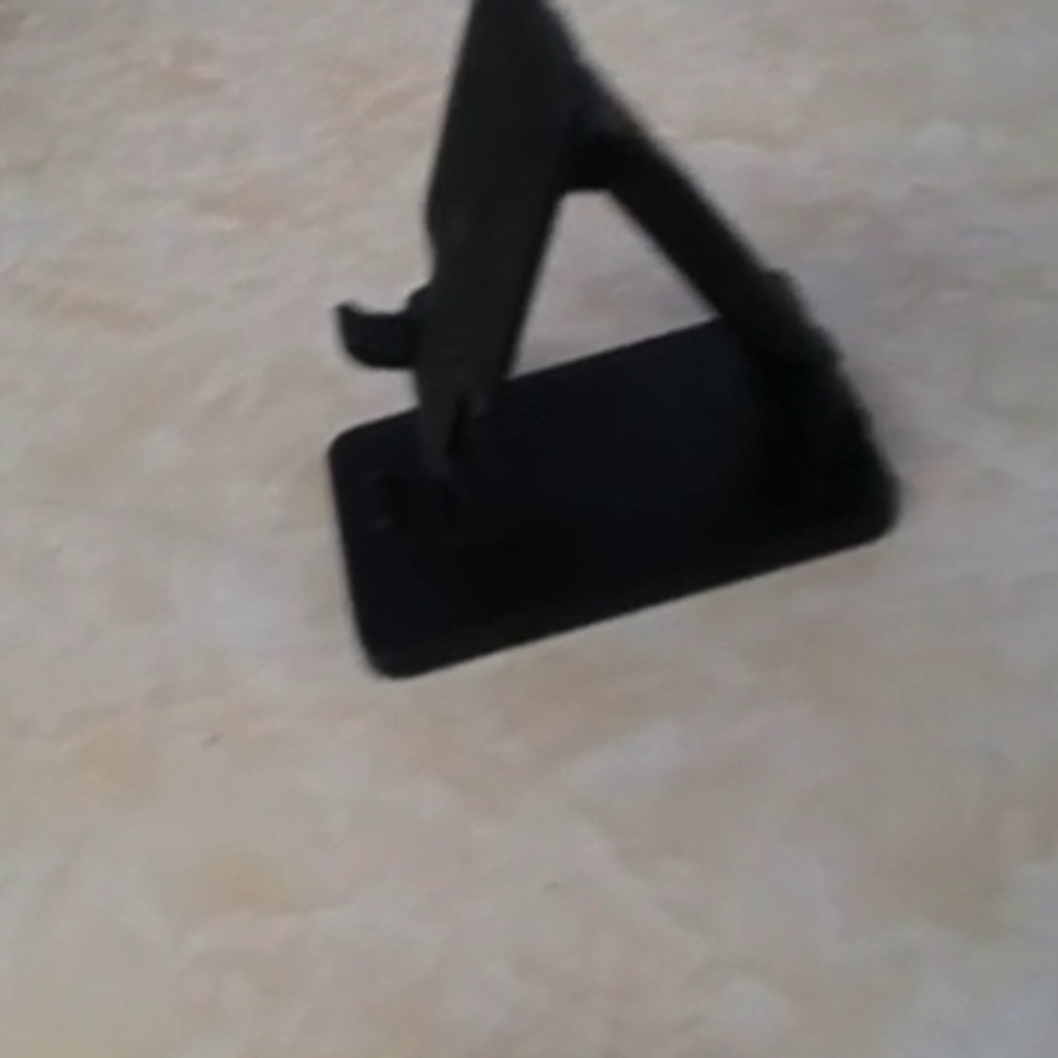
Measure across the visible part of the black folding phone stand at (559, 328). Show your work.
Actual size ≈ 11.9 cm
Opposite edges: (469, 18), (640, 603)
Size in pixels = √((640 − 469)² + (603 − 18)²) = 609 px
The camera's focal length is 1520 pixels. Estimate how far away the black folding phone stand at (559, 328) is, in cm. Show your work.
Depth = focal length × actual size / size in pixels = 1520 × 11.9 / 609 = 29.7 cm
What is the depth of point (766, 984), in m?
0.245
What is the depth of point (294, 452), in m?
0.364
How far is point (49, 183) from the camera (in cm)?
48.2
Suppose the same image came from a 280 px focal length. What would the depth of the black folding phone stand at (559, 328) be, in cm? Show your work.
Depth = focal length × actual size / size in pixels = 280 × 11.9 / 609 = 5.5 cm
